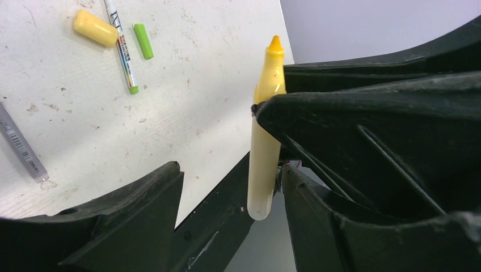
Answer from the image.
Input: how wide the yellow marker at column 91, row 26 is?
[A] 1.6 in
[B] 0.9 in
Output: B
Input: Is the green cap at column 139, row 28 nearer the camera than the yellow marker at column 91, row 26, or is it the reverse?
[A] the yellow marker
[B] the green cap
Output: A
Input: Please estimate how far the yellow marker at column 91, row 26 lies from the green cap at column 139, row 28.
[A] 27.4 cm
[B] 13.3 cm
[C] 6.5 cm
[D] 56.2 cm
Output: C
